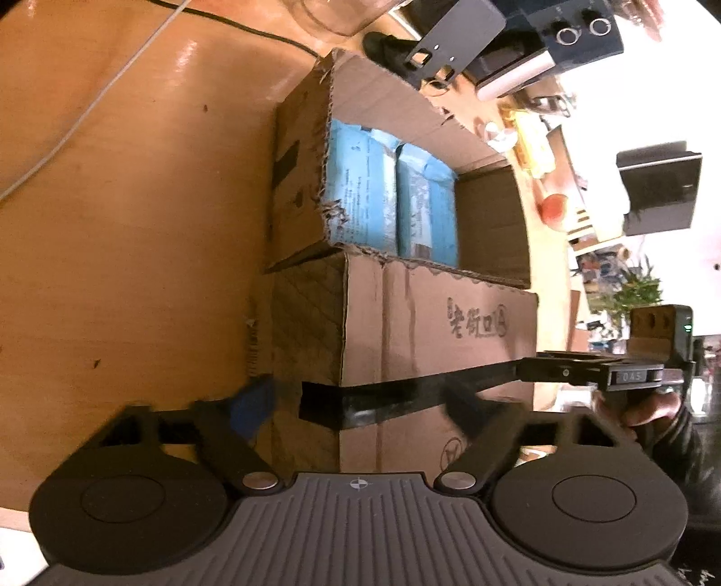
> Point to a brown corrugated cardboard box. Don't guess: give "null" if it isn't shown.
(433, 325)
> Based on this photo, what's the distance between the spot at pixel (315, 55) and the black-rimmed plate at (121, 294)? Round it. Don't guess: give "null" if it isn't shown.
null
